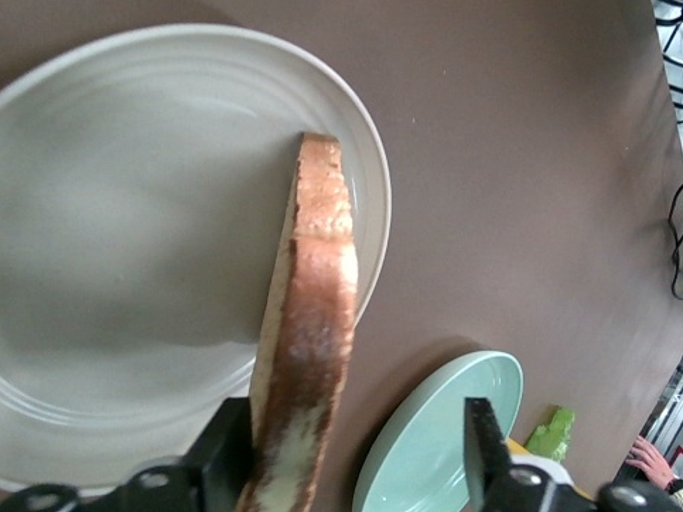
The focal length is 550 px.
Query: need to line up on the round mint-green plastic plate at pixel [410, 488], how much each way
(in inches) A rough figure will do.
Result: 1 in to the right, 8 in down
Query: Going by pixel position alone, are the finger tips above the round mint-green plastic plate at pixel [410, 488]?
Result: yes
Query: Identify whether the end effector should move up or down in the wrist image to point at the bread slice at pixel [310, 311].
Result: up
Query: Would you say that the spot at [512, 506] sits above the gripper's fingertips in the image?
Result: no
